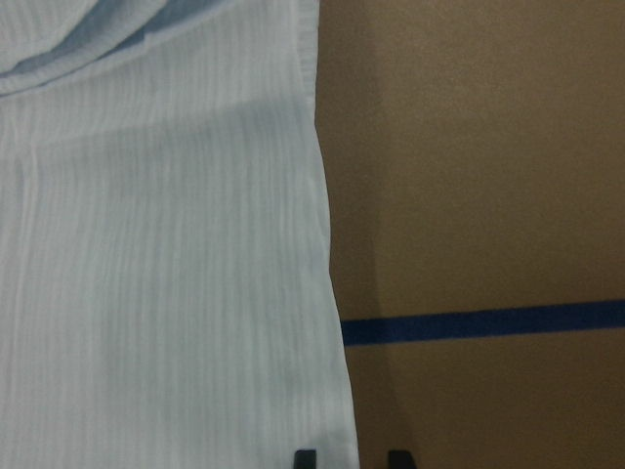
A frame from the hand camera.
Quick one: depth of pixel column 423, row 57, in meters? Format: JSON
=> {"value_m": 0.186}
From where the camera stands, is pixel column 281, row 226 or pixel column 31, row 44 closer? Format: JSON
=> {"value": "pixel column 281, row 226"}
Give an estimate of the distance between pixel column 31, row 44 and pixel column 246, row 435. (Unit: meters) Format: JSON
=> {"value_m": 0.199}
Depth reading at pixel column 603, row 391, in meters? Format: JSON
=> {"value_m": 0.160}
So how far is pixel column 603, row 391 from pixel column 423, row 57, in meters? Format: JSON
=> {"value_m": 0.144}
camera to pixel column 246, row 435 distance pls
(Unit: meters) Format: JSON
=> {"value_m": 0.167}
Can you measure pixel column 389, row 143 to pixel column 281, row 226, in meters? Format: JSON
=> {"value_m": 0.055}
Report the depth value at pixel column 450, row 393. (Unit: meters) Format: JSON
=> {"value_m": 0.167}
